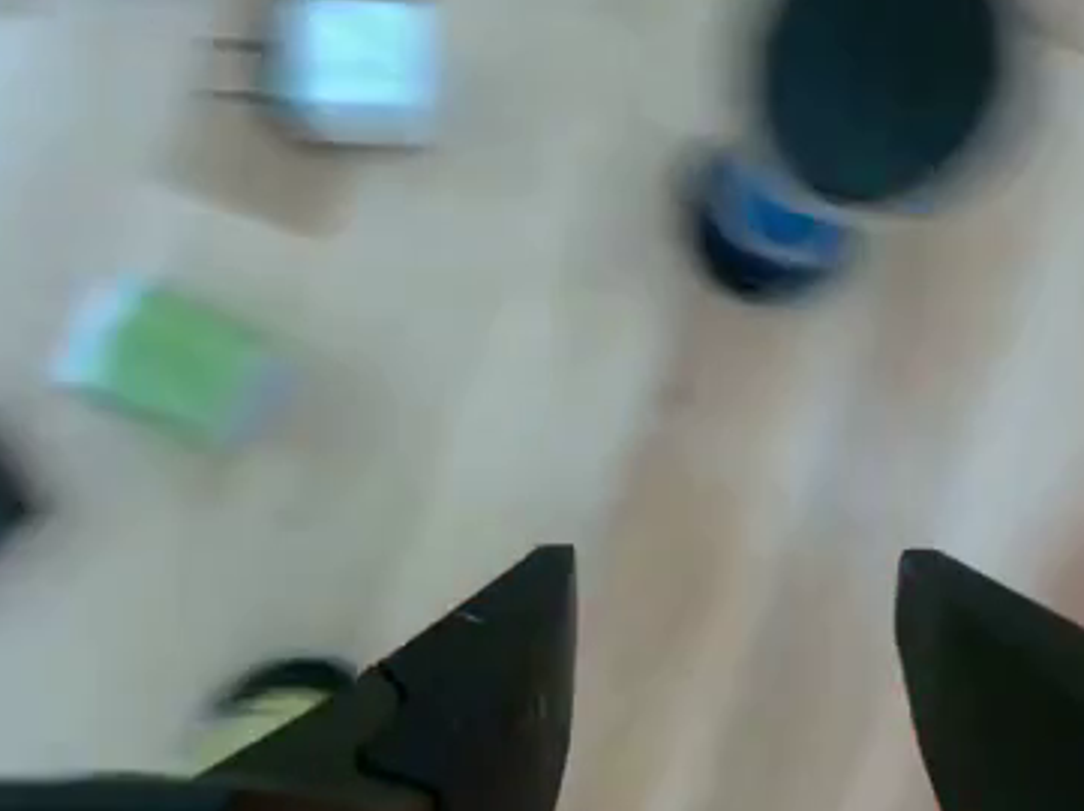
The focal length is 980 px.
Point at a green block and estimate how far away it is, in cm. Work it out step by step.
Location: (169, 352)
Edges: (72, 318), (278, 407)
Span in the image = √((278 − 72)² + (407 − 318)²) = 224 px
Actual span ≈ 5.5 cm
Depth = focal length × actual span / span in the image = 980 × 5.5 / 224 = 24.1 cm
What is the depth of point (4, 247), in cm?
23.7
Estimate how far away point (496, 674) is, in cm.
7.4
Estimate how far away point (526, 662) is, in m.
0.080
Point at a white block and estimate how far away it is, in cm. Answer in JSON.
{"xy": [352, 58], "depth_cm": 21.5}
